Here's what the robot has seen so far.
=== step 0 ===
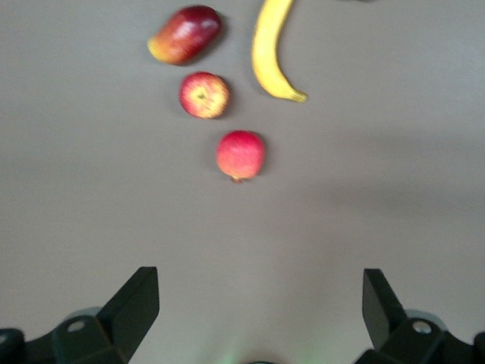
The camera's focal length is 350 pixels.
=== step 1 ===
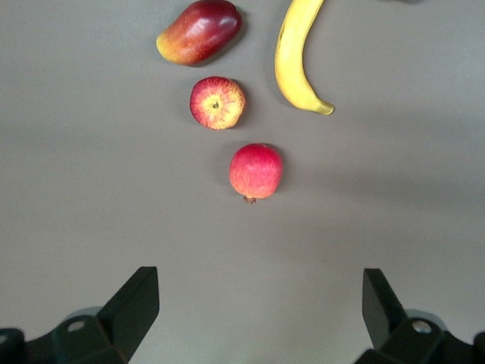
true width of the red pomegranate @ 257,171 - 74 mm
